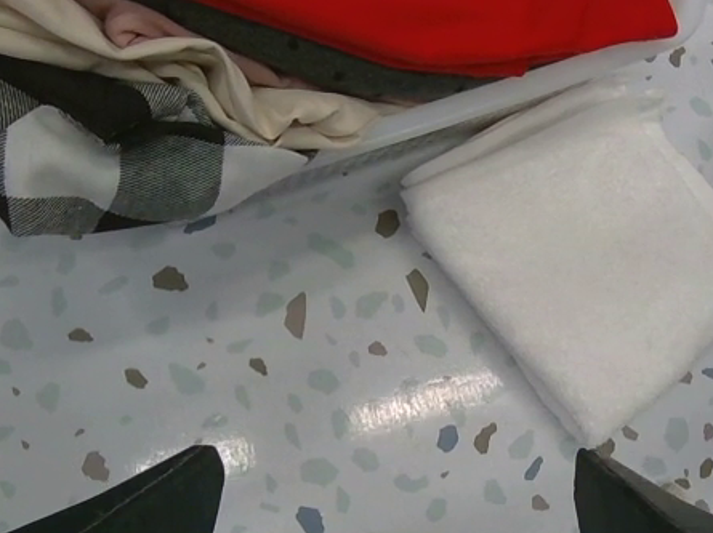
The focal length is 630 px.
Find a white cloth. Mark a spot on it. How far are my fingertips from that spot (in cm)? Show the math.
Where the fingertips would meet: pixel (395, 460), depth: about 14.8 cm
White cloth: pixel (596, 252), depth: about 36.7 cm
Forward = object depth - fingertip depth = 36.7 - 14.8 = 21.9 cm
Right of the fingertips: about 10.6 cm
Down from the fingertips: about -8.6 cm
Total distance = sqrt(forward^2 + right^2 + down^2) = sqrt(21.9^2 + 10.6^2 + (-8.6)^2) = 25.8 cm
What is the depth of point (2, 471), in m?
0.32
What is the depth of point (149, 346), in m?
0.34
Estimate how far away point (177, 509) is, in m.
0.12
